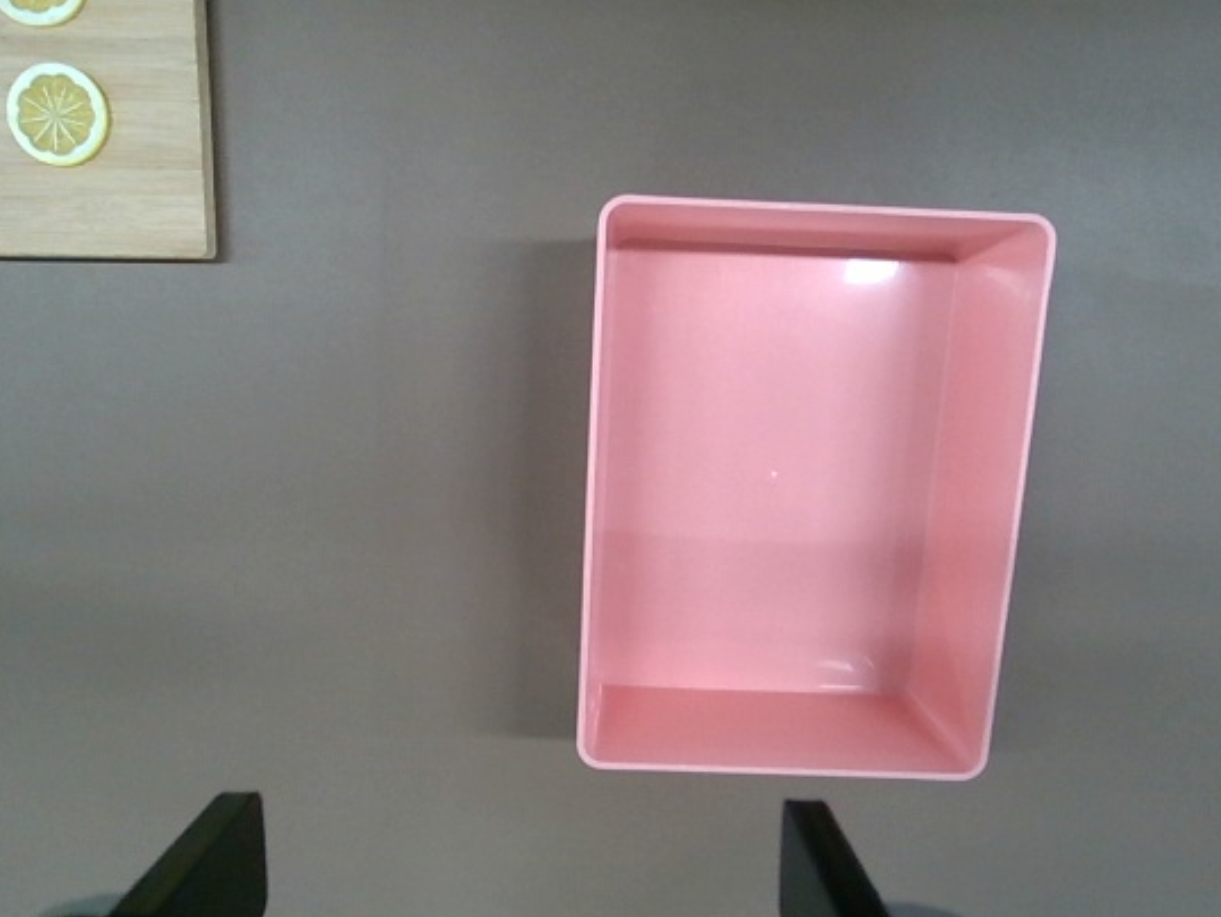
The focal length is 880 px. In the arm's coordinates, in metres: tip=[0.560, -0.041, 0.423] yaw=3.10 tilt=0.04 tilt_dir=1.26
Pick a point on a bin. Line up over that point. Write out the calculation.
Bin: at (983, 493)
Where the gripper would land: (573, 485)
Error right in the image ≈ 0.243 m
Error up in the image ≈ 0.002 m
Image right, in the arm's axes = (cos(yaw), sin(yaw)) = (cos(3.10), sin(3.10)) = (-0.999, 0.042)
Image up, in the arm's axes = (-sin(yaw), cos(yaw)) = (-0.042, -0.999)
Move = error right * image right + error up * image up = 0.243 * (-0.999, 0.042) + 0.002 * (-0.042, -0.999) = (-0.243, 0.008) m
Target = tip + move = (0.560, -0.041) + (-0.243, 0.008) = (0.317, -0.033) m
Distance to move = sqrt((-0.243)^2 + 0.008^2) = 0.243 m
Lined up before moving (within 0.02 m)? 0.243 >= 0.02, so no
